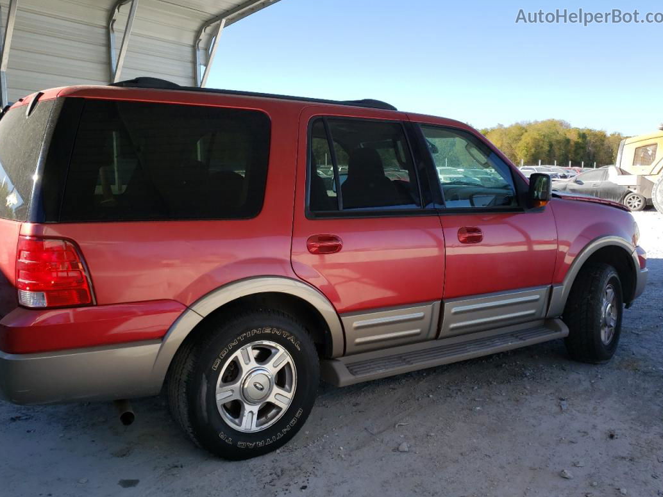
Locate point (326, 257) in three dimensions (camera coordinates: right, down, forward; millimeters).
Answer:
(-28, 50, 3308)

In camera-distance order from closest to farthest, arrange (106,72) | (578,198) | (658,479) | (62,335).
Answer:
(62,335) < (658,479) < (578,198) < (106,72)

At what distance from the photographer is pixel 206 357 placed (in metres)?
2.95

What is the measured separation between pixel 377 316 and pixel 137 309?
1461 millimetres

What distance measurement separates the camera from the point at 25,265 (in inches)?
101

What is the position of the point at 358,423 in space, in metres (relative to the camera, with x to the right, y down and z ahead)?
(0.17, 1.11, 3.67)

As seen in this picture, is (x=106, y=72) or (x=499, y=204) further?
(x=106, y=72)

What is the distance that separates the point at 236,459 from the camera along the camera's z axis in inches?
123

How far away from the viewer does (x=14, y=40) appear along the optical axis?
12809 mm

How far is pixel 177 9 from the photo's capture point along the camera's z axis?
1477 centimetres

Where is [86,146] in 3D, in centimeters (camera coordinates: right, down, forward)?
(-114, -48, 271)

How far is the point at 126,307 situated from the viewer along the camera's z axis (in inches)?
107

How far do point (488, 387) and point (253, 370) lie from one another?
2021 mm

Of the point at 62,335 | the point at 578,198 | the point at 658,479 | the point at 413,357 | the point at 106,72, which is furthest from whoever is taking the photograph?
the point at 106,72

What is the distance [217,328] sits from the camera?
2.99 meters

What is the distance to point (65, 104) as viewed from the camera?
2.72 meters

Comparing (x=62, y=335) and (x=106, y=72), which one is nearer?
(x=62, y=335)

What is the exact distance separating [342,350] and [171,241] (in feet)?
4.11

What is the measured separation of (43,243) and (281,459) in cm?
169

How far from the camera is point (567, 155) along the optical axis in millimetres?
77959

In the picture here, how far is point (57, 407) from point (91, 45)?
12.7 meters

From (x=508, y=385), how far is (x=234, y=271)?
2447mm

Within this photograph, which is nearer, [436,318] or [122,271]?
[122,271]
